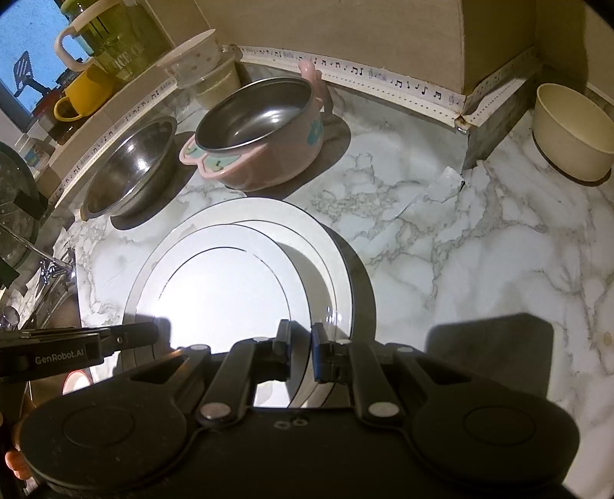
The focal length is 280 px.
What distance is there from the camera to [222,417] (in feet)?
0.172

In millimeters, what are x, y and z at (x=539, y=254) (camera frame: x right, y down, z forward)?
(192, -4, 170)

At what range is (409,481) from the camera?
3.5 centimetres

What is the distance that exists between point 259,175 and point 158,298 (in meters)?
0.132

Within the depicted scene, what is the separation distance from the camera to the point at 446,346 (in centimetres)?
16.9

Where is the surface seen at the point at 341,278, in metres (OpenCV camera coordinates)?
(0.023, 0.010, 0.161)

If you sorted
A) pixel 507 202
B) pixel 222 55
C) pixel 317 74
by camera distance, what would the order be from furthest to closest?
pixel 222 55 > pixel 317 74 > pixel 507 202

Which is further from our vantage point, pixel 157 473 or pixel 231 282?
pixel 231 282

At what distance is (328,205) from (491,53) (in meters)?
0.213

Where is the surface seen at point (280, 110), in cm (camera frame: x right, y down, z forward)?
(-2.2, -16.4, 28.2)

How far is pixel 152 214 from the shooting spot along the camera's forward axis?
1.106 ft

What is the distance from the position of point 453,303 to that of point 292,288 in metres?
0.115

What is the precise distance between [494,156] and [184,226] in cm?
30.3

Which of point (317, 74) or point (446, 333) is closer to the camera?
point (446, 333)

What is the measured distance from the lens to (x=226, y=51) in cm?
37.2

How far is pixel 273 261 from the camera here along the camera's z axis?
0.176m

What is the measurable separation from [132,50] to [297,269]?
1.664 feet

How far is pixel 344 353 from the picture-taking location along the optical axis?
9.8cm

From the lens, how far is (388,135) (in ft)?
0.865

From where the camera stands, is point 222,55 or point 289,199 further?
point 222,55

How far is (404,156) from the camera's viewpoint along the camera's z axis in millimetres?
252

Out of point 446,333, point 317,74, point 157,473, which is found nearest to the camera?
point 157,473

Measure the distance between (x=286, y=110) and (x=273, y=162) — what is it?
9.2 centimetres
